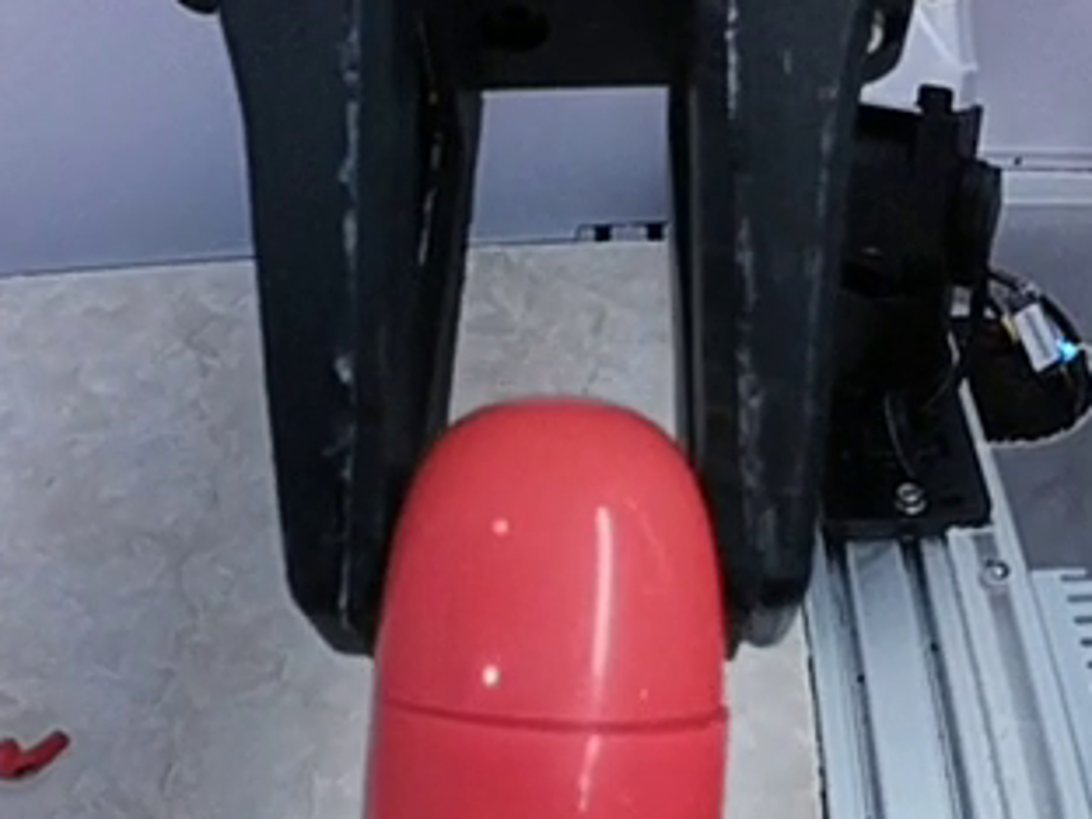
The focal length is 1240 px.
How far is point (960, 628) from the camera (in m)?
0.439
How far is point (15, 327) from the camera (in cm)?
65.6
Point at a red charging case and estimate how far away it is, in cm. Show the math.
Location: (551, 645)
Opposite edges: (372, 755), (722, 777)
Size in the image = √((722 − 372)² + (777 − 755)²) = 351 px
True size ≈ 1.9 cm
Depth = focal length × true size ÷ size in the image = 1240 × 1.9 ÷ 351 = 6.7 cm
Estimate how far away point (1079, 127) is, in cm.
69.2
